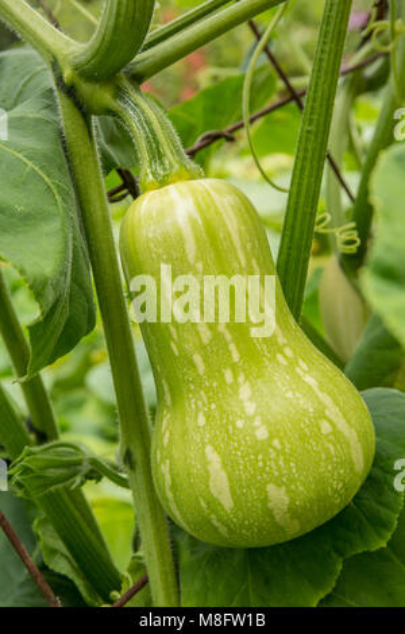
What's the straight distance from the hairy stem seen at (120, 354) over to the green striped squash seen at (239, 385)? Answer: 9.0 centimeters
How far into the scene is the green striped squash seen at (239, 385), counting from the camera? Answer: 61.7 centimeters
How much distance separates the camera from the hairy stem seen at (120, 354)? Answer: 67.6 centimeters
Determine whether point (95, 471) or point (273, 432) is closer to the camera. Answer: point (273, 432)
Taking depth into account, what's the distance between point (166, 139) and point (249, 399)? Answer: 14.5 centimeters
Distance of point (166, 139) from camera < 100 centimeters? Reply YES or NO. Answer: YES
